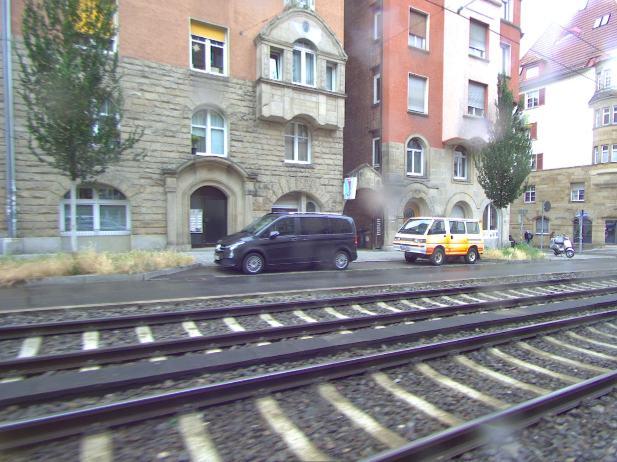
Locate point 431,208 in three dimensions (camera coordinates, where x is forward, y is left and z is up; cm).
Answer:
(2202, -716, 129)

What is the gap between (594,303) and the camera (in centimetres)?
788

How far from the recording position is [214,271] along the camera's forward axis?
11.2 meters

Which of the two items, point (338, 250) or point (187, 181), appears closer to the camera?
point (338, 250)

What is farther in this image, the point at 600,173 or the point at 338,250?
the point at 600,173

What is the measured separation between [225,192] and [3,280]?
8834 mm

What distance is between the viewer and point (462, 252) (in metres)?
16.7

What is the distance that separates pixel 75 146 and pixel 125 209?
4.33 meters

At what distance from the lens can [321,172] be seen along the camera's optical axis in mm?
18177

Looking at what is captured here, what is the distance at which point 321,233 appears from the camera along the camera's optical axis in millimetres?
12729

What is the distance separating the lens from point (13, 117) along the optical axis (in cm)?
1240

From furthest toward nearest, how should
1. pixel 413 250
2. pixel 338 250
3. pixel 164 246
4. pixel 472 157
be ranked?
pixel 472 157 > pixel 413 250 > pixel 338 250 > pixel 164 246

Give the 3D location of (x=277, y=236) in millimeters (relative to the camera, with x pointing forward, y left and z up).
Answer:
(11901, 982, -173)

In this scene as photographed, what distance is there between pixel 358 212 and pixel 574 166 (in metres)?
27.4

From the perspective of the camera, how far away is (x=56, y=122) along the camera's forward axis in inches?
375

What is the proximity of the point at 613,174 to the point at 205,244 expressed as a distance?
120ft

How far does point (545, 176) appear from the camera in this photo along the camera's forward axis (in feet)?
128

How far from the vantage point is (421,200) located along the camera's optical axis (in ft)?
71.8

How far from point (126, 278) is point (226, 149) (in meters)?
7.80

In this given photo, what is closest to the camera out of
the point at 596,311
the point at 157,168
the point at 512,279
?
the point at 596,311

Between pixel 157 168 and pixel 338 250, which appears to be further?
pixel 157 168

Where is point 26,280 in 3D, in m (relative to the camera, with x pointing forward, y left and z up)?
(8.78, 6.43, -1.08)

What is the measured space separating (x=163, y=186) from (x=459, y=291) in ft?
36.8
